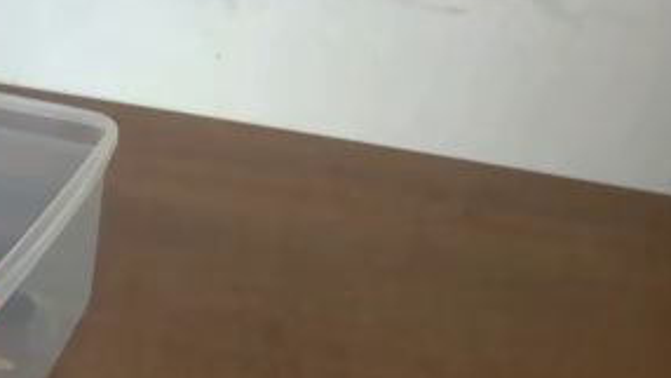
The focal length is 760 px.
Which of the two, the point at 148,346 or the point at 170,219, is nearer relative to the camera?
the point at 148,346

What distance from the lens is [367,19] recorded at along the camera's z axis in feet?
1.962

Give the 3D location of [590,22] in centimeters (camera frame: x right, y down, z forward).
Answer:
(18.2, -12.0, 60.1)

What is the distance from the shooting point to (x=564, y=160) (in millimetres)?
649

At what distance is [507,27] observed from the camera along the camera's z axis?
0.602 metres

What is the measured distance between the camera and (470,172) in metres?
0.626

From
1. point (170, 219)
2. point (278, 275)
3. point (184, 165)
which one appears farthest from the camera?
point (184, 165)

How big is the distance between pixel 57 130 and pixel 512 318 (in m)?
0.274

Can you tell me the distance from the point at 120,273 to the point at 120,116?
217 millimetres

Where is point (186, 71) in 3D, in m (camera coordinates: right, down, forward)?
(-0.121, -0.094, 0.614)

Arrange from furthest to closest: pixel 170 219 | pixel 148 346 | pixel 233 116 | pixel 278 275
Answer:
pixel 233 116 > pixel 170 219 > pixel 278 275 > pixel 148 346

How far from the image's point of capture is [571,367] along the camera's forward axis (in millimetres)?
421

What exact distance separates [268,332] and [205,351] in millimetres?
38

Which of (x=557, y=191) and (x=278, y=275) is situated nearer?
(x=278, y=275)

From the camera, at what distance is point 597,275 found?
0.517 m

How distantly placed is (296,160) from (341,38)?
101 millimetres

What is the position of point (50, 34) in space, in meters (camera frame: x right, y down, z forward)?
(-0.229, -0.125, 0.599)

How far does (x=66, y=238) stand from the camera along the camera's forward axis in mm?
295

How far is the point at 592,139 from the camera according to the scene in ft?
2.101

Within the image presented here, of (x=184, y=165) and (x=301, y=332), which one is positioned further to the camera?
(x=184, y=165)

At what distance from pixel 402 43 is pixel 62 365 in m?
0.373

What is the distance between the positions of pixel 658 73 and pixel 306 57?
0.263 meters

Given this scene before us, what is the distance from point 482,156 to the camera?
0.646m
